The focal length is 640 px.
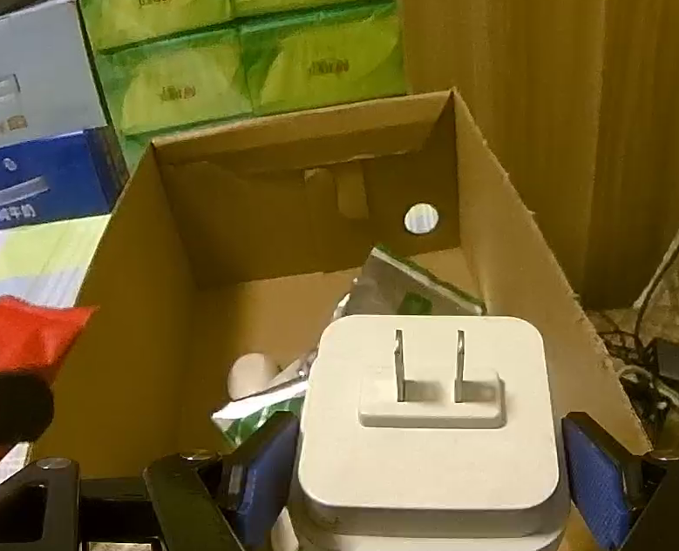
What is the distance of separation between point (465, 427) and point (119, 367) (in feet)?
0.788

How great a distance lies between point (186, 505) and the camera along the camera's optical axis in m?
0.084

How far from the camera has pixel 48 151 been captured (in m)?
0.576

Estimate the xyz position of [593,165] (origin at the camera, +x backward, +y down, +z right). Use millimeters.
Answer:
(-847, -153, 348)

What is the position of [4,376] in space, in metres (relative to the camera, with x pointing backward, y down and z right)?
(-0.144, 0.024, -0.083)

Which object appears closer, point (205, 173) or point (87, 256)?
point (205, 173)

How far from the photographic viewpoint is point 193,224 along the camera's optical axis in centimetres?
45.9

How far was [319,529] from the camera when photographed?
11.8cm

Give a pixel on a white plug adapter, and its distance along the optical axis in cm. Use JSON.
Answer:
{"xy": [428, 425], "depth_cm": 12.3}

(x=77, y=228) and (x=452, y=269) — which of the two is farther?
(x=77, y=228)

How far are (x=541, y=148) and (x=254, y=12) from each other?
478 mm

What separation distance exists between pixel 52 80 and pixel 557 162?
635 millimetres

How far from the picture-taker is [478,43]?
0.733 meters

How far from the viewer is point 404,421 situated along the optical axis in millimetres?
124

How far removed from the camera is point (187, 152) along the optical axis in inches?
16.75

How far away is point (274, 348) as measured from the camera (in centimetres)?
43.4

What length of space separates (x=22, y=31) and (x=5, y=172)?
14.9cm

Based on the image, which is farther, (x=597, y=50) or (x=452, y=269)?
(x=597, y=50)
